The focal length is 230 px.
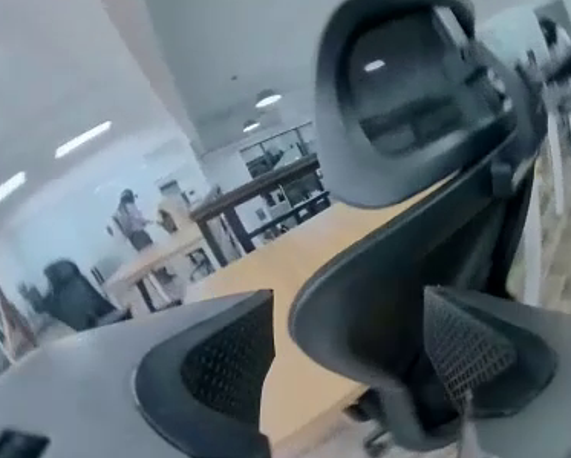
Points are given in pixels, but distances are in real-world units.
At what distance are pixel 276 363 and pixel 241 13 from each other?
3.670 meters

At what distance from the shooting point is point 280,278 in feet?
2.485

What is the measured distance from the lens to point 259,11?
7.864 feet

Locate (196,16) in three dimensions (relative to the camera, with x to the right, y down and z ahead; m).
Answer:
(-1.292, -2.490, 2.153)

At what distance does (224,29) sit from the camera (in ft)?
8.474

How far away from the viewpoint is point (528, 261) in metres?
0.623

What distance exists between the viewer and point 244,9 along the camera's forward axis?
2295mm

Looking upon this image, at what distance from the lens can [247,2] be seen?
2.165m

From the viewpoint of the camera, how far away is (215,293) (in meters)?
0.888

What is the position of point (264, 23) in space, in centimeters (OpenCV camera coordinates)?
(-51.3, -297.8, 268.2)

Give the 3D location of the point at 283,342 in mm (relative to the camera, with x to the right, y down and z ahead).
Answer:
(-11, 242, 497)

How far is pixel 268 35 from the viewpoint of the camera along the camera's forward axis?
3018mm

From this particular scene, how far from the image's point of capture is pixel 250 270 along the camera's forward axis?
92.3 centimetres
